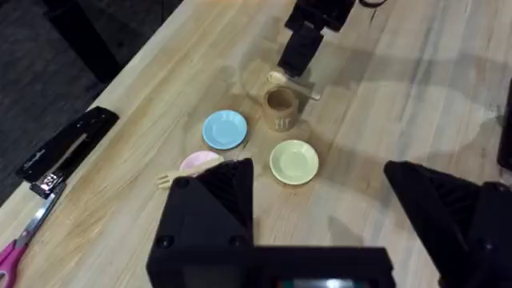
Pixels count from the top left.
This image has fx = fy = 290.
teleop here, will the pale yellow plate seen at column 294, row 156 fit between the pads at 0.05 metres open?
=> no
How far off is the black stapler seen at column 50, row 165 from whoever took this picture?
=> The camera is separated from the black stapler seen at column 50, row 165 by 0.47 metres.
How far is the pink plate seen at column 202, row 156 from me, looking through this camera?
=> The image puts the pink plate seen at column 202, row 156 at a depth of 0.49 metres.
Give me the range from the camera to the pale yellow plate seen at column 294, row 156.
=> The camera sees the pale yellow plate seen at column 294, row 156 at a depth of 0.49 metres.
